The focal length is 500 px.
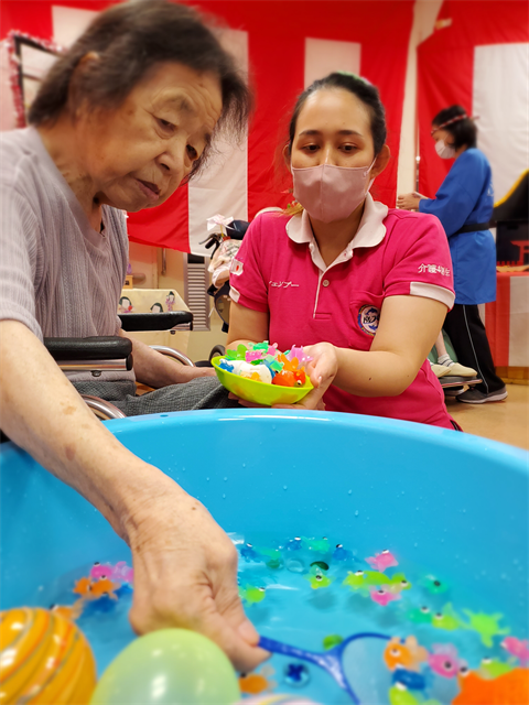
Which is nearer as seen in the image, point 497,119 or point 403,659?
point 403,659

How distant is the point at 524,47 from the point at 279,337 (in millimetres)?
3944

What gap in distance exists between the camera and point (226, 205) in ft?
8.31

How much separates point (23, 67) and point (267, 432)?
21.3 inches

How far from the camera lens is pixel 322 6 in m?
0.63

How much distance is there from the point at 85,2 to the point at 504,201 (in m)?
4.21

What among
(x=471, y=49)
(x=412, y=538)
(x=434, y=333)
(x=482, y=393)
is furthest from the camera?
(x=471, y=49)

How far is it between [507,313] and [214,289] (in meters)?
2.08

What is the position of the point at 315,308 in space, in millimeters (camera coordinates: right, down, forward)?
(110, -94, 1084)

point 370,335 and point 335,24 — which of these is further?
point 370,335

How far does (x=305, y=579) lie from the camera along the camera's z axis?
2.14ft

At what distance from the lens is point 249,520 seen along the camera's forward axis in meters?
0.76

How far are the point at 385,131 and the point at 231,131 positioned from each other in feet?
1.82

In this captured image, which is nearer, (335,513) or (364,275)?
(335,513)

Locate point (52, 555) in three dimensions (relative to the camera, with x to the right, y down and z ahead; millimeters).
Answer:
(-262, 251, 620)

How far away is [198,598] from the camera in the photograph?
1.25 ft

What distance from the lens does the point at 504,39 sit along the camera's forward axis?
3764 millimetres

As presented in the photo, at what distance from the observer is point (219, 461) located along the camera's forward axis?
762mm

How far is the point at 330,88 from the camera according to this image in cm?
99

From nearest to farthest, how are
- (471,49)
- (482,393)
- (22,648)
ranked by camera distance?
(22,648)
(482,393)
(471,49)

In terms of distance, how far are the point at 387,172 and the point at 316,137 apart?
28 centimetres

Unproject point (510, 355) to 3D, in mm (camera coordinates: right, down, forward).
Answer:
(1687, 19, 3443)

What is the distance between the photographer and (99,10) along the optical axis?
45 centimetres
